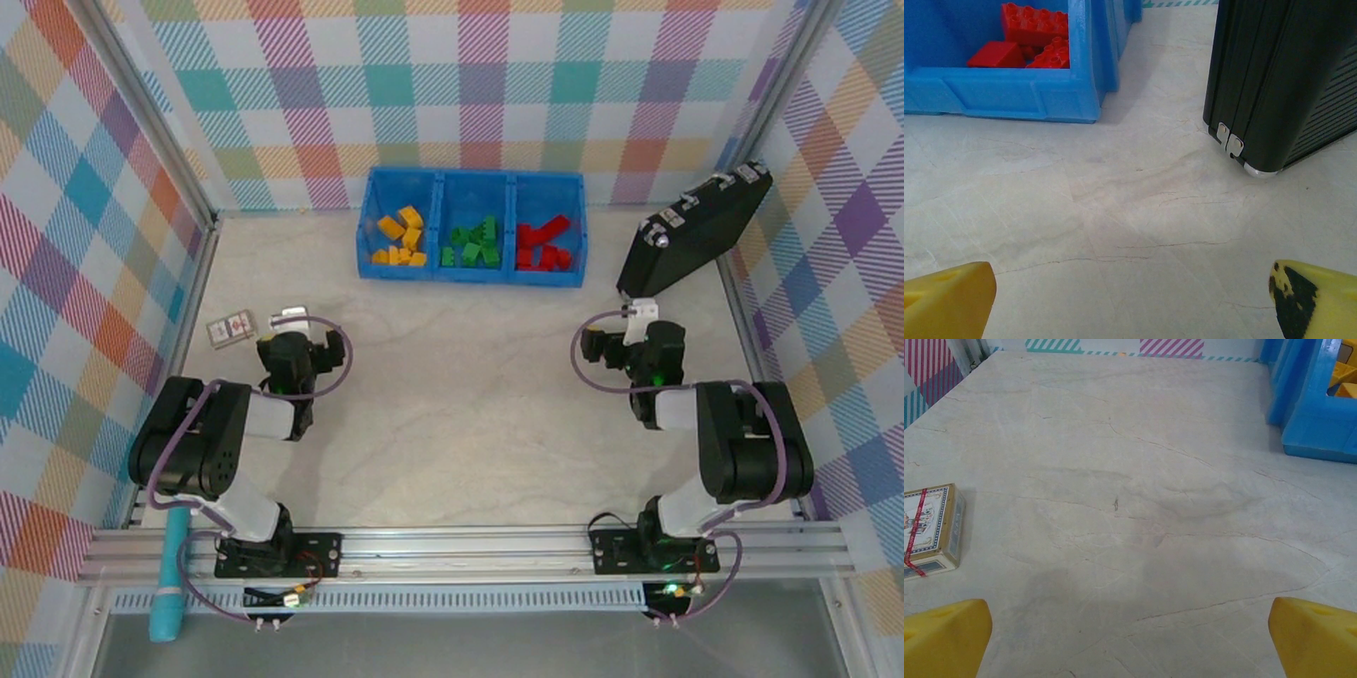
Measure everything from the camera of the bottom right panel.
Q: Is the separation between the small printed card box near (929, 525) and the tool tip below 30 centimetres?
A: Yes.
